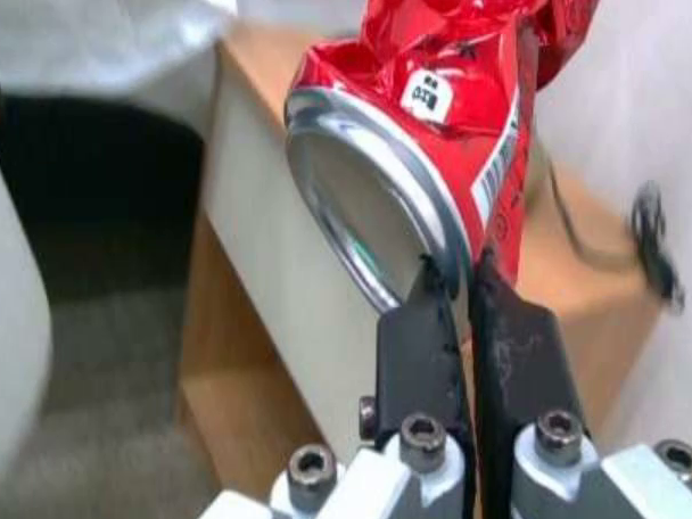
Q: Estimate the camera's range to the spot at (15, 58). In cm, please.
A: 51.5
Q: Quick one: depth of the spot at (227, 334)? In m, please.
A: 0.793
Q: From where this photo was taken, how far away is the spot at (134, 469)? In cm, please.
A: 73.7
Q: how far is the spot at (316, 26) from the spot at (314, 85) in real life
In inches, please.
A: 26.1
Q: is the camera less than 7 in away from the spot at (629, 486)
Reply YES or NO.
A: YES
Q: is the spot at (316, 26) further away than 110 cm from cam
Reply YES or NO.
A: NO
